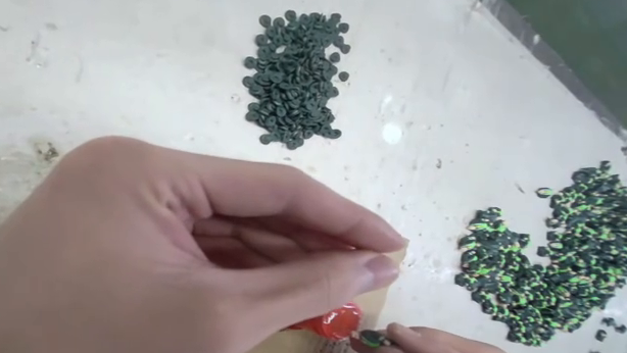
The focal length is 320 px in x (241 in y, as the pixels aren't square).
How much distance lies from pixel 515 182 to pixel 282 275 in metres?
0.338

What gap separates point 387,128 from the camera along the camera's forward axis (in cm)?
24.3

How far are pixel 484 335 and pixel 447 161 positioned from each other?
0.676ft

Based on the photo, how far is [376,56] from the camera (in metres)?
0.241

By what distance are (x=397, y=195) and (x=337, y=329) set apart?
130 mm

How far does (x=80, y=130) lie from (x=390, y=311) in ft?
0.780

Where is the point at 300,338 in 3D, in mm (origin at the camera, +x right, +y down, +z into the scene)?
(-5, 123, 173)

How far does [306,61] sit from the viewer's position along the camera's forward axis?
185 millimetres

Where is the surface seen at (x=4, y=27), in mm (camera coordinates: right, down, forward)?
(-110, -73, 104)

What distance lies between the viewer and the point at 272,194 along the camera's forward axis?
0.075m

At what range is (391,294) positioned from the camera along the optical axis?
0.230 m

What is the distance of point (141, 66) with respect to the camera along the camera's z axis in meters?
0.135

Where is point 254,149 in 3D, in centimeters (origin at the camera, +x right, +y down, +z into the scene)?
(-3.1, -1.9, 17.3)

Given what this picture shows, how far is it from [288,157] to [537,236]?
318 millimetres

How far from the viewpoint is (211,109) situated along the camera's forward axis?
0.157m

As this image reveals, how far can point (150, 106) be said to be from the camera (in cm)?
13.5

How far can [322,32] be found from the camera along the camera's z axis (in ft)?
0.678
